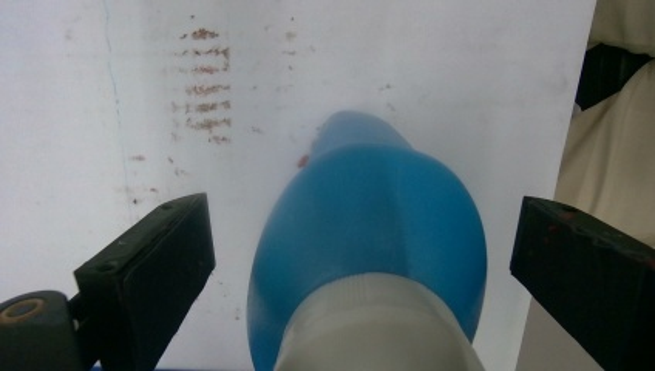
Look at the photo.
Now determine: the bottle near (371, 232) or the surface at (592, 50), which is farther from the camera?
the surface at (592, 50)
The surface at (408, 229) vs the surface at (45, 39), which is nearer the lens?
the surface at (408, 229)
Please report the distance between the lens and the surface at (99, 228). Round it.
9 inches
Is the surface at (278, 305) nearer the camera than the surface at (31, 197), or is it the reverse?
the surface at (278, 305)
Please report the distance between the lens and the surface at (142, 54). Round it.
8 inches
Any idea how far the bottle near (371, 232) is from the surface at (592, 50)? Round it.
20 inches
